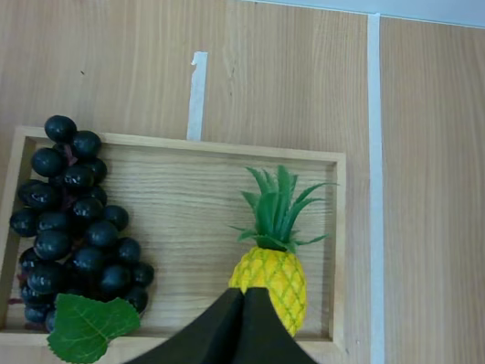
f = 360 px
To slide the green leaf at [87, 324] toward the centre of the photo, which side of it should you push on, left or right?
Left.
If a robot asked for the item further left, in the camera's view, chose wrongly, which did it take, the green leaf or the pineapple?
The pineapple.
